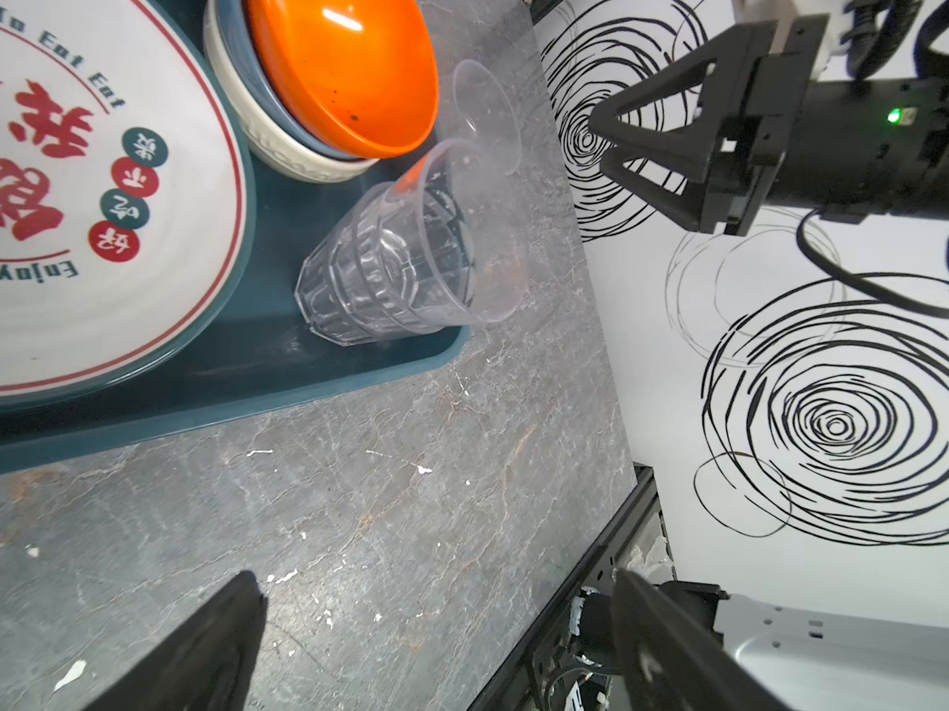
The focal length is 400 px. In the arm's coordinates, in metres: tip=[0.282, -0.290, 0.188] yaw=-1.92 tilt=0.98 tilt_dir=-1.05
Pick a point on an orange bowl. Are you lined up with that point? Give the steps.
Orange bowl: pixel (346, 55)
Spot straight below the gripper: (209, 517)
Gap right in the image ≈ 0.026 m
Gap up in the image ≈ 0.253 m
Image right, in the arm's axes = (cos(yaw), sin(yaw)) = (cos(-1.92), sin(-1.92)) = (-0.342, -0.940)
Image up, in the arm's axes = (-sin(yaw), cos(yaw)) = (0.940, -0.342)
Move = gap right * image right + gap up * image up = 0.026 * (-0.342, -0.940) + 0.253 * (0.940, -0.342) = (0.229, -0.111) m
Goal = tip + move = (0.282, -0.290) + (0.229, -0.111) = (0.511, -0.401) m
Length of the move = sqrt(0.229^2 + (-0.111)^2) = 0.254 m
Lined up (within 0.02 m)? 0.254 >= 0.02, so no
